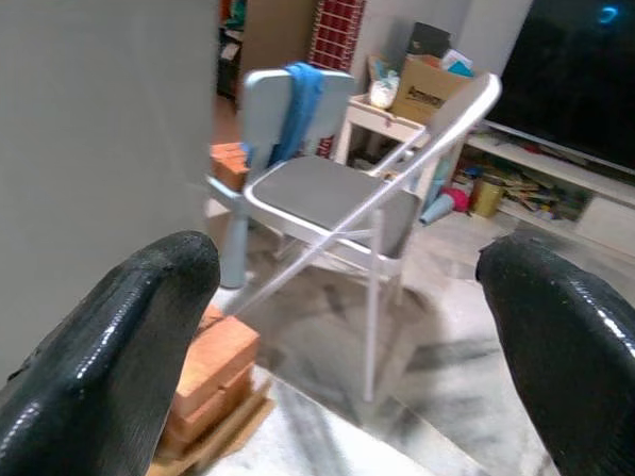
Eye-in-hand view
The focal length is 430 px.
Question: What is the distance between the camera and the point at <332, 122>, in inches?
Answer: 48.2 inches.

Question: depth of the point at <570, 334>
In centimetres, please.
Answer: 7.2 centimetres.

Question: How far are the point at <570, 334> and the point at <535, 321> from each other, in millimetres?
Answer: 9 millimetres.

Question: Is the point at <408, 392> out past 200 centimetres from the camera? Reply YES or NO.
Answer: NO.

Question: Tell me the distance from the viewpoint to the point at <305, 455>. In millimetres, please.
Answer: 914 millimetres.

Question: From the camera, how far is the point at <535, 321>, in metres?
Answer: 0.081 metres.

